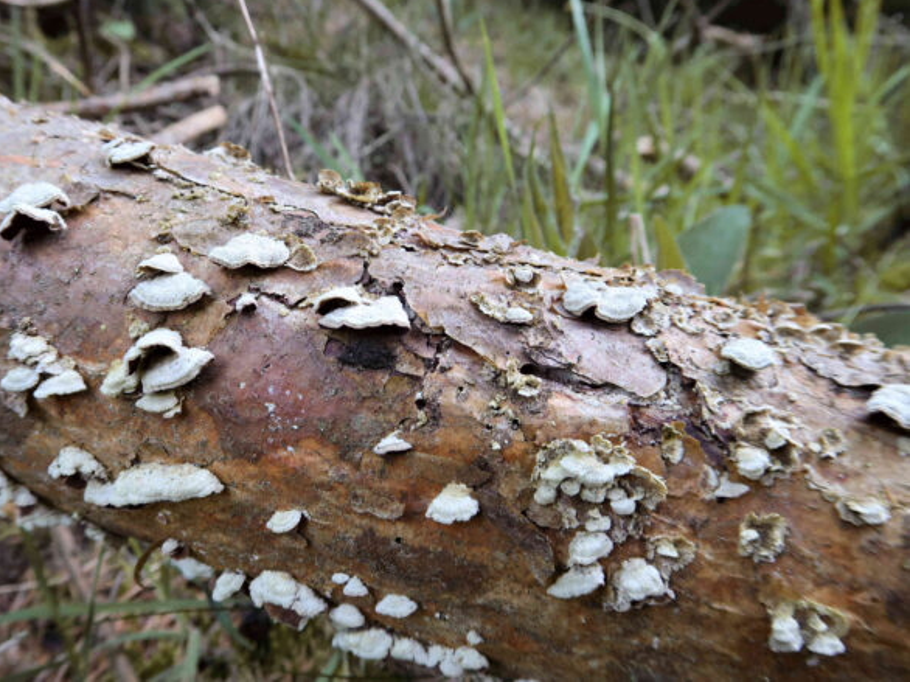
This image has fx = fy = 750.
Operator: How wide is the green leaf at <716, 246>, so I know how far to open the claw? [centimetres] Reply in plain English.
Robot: The green leaf at <716, 246> is approximately 2.5 cm in width.
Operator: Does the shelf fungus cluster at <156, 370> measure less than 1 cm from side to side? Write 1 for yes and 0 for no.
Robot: 0
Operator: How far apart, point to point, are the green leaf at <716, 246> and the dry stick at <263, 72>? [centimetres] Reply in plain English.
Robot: distance from the green leaf at <716, 246> to the dry stick at <263, 72> is roughly 19.0 cm
